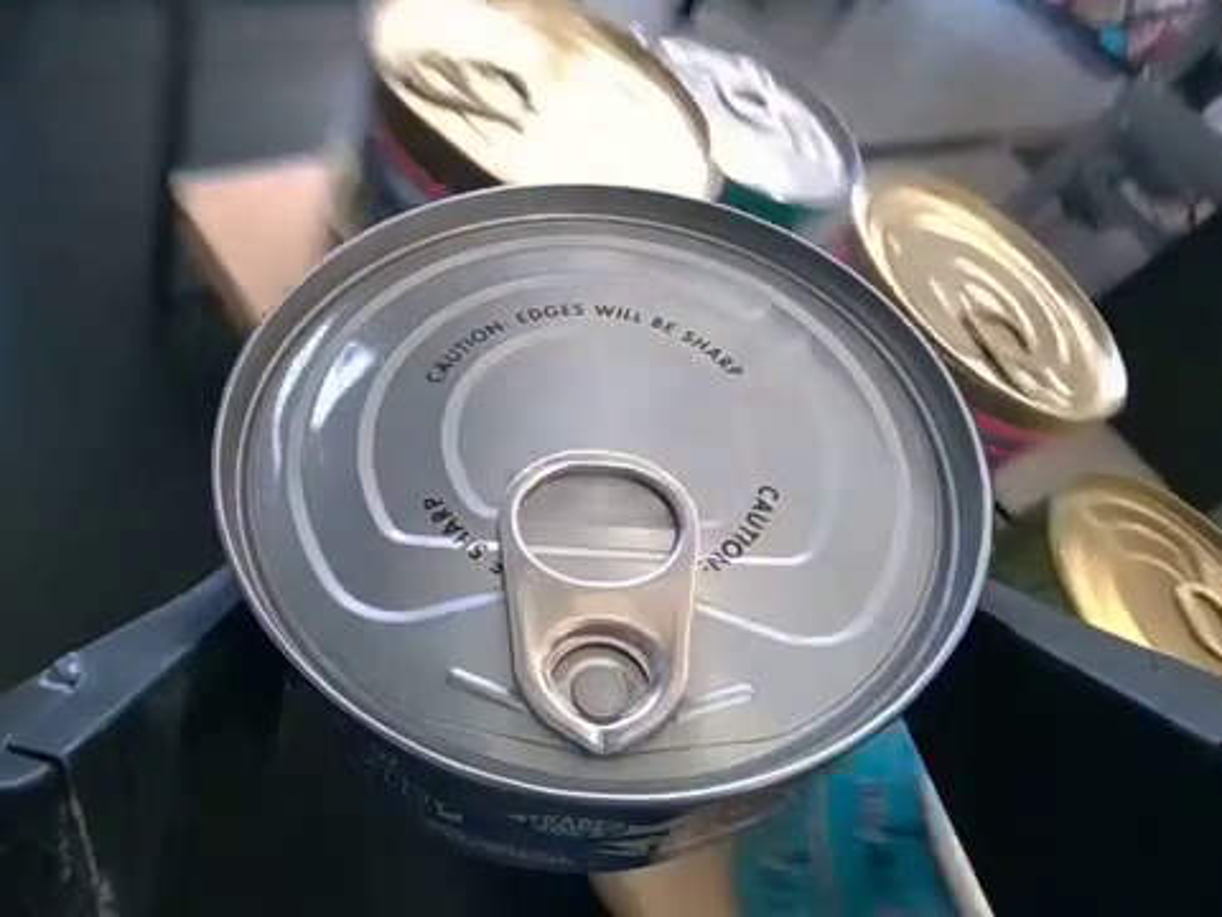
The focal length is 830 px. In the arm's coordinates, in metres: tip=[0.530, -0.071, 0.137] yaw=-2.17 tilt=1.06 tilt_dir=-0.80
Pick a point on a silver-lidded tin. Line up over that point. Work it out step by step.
Silver-lidded tin: at (602, 485)
Going straight down, the gripper lands at: (601, 595)
Offset right in the image ≈ -0.010 m
Offset up in the image ≈ -0.001 m
Image right, in the arm's axes = (cos(yaw), sin(yaw)) = (cos(-2.17), sin(-2.17)) = (-0.564, -0.826)
Image up, in the arm's axes = (-sin(yaw), cos(yaw)) = (0.826, -0.564)
Move = offset right × image right + offset up × image up = -0.010 × (-0.564, -0.826) + (-0.001) × (0.826, -0.564) = (0.005, 0.009) m
New position = tip + move = (0.530, -0.071) + (0.005, 0.009) = (0.535, -0.062) m
Length of the move = √(0.005² + 0.009²) = 0.010 m
Lined up before moving (within 0.02 m)? 0.010 < 0.02, so yes
